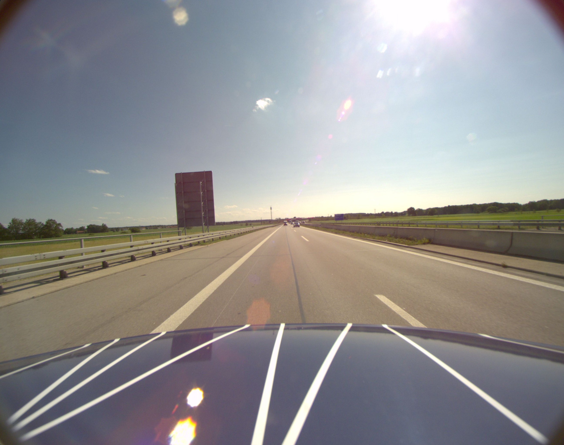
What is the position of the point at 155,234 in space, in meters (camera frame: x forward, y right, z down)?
(11.37, -7.30, 0.57)

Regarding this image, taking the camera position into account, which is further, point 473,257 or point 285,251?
point 285,251

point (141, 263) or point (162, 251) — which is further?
point (162, 251)

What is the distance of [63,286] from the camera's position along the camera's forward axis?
5590 mm

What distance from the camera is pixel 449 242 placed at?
950 cm

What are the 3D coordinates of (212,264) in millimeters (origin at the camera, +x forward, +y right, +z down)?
(8222, -2947, 1670)

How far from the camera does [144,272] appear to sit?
726 cm

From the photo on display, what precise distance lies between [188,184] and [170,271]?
15551mm

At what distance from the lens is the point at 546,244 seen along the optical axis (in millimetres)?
5976

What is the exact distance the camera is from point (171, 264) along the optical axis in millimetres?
8605

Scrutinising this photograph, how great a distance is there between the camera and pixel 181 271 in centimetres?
724

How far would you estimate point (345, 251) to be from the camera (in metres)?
10.5

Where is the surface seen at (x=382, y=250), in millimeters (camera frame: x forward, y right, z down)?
(10457, 5272, 1371)

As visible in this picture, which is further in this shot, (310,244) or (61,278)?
(310,244)

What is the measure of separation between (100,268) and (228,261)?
14.6 ft

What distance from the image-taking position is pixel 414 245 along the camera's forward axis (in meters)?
10.5

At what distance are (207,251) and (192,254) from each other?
1.19 meters

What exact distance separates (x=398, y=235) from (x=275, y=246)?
8534 millimetres

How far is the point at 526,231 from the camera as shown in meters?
16.7

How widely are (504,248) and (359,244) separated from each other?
21.8 ft

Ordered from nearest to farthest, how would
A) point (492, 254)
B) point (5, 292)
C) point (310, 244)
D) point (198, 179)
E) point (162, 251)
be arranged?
point (5, 292)
point (492, 254)
point (162, 251)
point (310, 244)
point (198, 179)

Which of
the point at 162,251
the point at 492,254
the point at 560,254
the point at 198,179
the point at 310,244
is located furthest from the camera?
the point at 198,179

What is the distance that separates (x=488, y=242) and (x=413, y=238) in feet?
14.4
